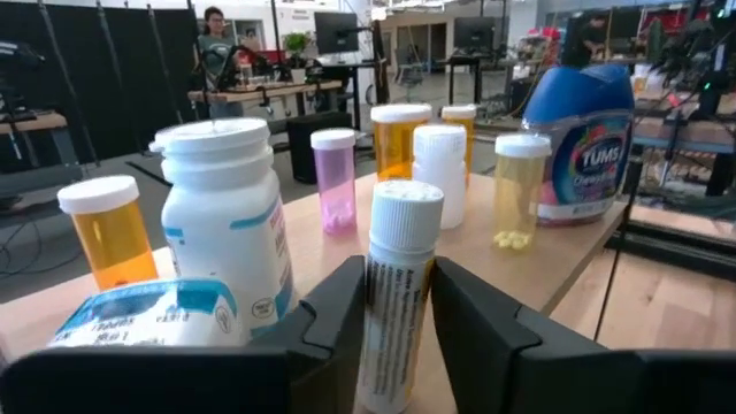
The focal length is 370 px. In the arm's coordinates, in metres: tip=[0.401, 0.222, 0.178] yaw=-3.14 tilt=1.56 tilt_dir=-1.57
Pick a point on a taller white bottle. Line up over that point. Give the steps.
Taller white bottle: at (224, 224)
Spot straight below the gripper: (404, 275)
Error right in the picture ~ -0.060 m
Error up in the picture ~ 0.023 m
Picture right, in the arm's axes = (cos(yaw), sin(yaw)) = (cos(-3.14), sin(-3.14)) = (-1.000, -0.002)
Picture up, in the arm's axes = (-sin(yaw), cos(yaw)) = (0.002, -1.000)
Move = error right * picture right + error up * picture up = -0.060 * (-1.000, -0.002) + 0.023 * (0.002, -1.000) = (0.060, -0.023) m
Target = tip + move = (0.401, 0.222) + (0.060, -0.023) = (0.461, 0.199) m
Length of the move = sqrt(0.060**2 + (-0.023)**2) = 0.064 m
Already lined up (within 0.02 m)? 0.064 >= 0.02, so no
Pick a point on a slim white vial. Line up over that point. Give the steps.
Slim white vial: at (393, 292)
Spot straight below the gripper: (404, 275)
Error right in the picture ~ -0.003 m
Error up in the picture ~ -0.011 m
Picture right, in the arm's axes = (cos(yaw), sin(yaw)) = (cos(-3.14), sin(-3.14)) = (-1.000, -0.002)
Picture up, in the arm's axes = (-sin(yaw), cos(yaw)) = (0.002, -1.000)
Move = error right * picture right + error up * picture up = -0.003 * (-1.000, -0.002) + (-0.011) * (0.002, -1.000) = (0.003, 0.011) m
Target = tip + move = (0.401, 0.222) + (0.003, 0.011) = (0.404, 0.233) m
Length of the move = sqrt(0.003**2 + 0.011**2) = 0.011 m
Already lined up (within 0.02 m)? 0.011 < 0.02, so yes
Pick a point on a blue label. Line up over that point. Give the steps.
Blue label: at (144, 316)
Spot straight below the gripper: (404, 275)
Error right in the picture ~ -0.073 m
Error up in the picture ~ -0.011 m
Picture right, in the arm's axes = (cos(yaw), sin(yaw)) = (cos(-3.14), sin(-3.14)) = (-1.000, -0.002)
Picture up, in the arm's axes = (-sin(yaw), cos(yaw)) = (0.002, -1.000)
Move = error right * picture right + error up * picture up = -0.073 * (-1.000, -0.002) + (-0.011) * (0.002, -1.000) = (0.073, 0.011) m
Target = tip + move = (0.401, 0.222) + (0.073, 0.011) = (0.474, 0.233) m
Length of the move = sqrt(0.073**2 + 0.011**2) = 0.074 m
Already lined up (within 0.02 m)? 0.074 >= 0.02, so no
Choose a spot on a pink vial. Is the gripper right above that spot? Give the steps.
Pink vial: at (335, 177)
Spot straight below the gripper: (404, 275)
Error right in the picture ~ -0.032 m
Error up in the picture ~ 0.123 m
Picture right, in the arm's axes = (cos(yaw), sin(yaw)) = (cos(-3.14), sin(-3.14)) = (-1.000, -0.002)
Picture up, in the arm's axes = (-sin(yaw), cos(yaw)) = (0.002, -1.000)
Move = error right * picture right + error up * picture up = -0.032 * (-1.000, -0.002) + 0.123 * (0.002, -1.000) = (0.032, -0.123) m
Target = tip + move = (0.401, 0.222) + (0.032, -0.123) = (0.433, 0.099) m
Length of the move = sqrt(0.032**2 + (-0.123)**2) = 0.127 m
Lined up (within 0.02 m)? 0.127 >= 0.02, so no
